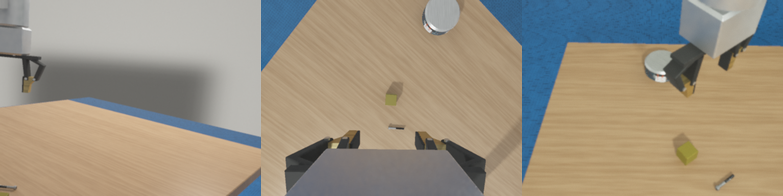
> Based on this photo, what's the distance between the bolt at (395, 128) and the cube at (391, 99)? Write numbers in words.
nine centimetres
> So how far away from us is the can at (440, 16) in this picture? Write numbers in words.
thirty-two centimetres
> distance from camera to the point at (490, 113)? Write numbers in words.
forty centimetres
